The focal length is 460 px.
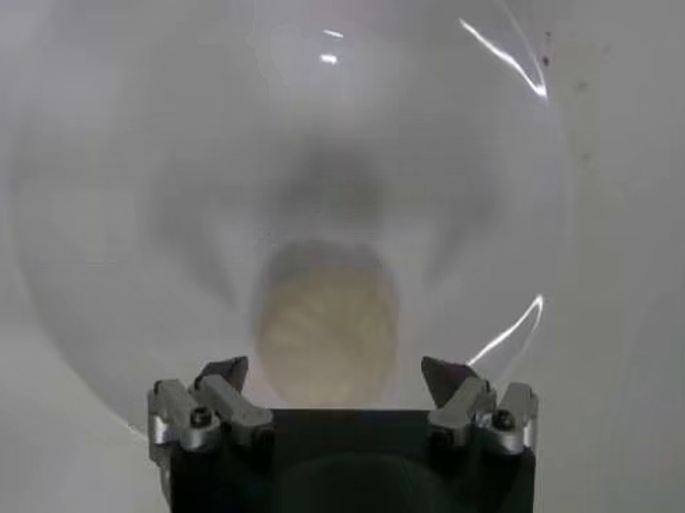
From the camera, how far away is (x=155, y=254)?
0.252 meters

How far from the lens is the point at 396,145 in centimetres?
28.3

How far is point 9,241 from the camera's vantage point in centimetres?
23.7

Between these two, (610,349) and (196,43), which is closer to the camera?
(196,43)

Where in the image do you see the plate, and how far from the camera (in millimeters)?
[115, 209], 245 millimeters

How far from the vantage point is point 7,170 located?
9.30 inches

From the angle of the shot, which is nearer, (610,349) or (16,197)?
(16,197)

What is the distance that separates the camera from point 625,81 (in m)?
0.321

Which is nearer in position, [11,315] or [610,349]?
[11,315]

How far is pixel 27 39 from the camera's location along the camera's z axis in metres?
0.238

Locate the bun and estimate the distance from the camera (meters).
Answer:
[328,331], 0.277 meters

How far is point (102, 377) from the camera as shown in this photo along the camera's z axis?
0.798 ft

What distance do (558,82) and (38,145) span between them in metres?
0.318

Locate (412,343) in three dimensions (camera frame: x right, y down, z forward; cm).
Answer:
(4.3, 5.4, 28.9)

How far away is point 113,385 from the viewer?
0.245 m

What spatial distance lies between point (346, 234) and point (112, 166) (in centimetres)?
13.8

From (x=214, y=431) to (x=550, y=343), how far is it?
9.70 inches

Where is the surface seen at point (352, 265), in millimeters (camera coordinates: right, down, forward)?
(5, 5, 279)

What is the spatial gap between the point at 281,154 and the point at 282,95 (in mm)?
34
